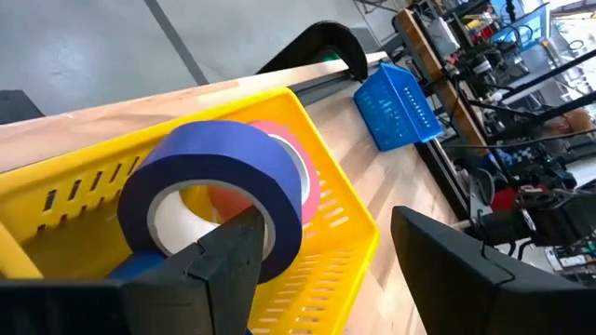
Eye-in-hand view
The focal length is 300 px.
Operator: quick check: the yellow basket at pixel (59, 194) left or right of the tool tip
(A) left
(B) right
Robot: A
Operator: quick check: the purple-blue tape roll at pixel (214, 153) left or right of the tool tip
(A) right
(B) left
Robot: B
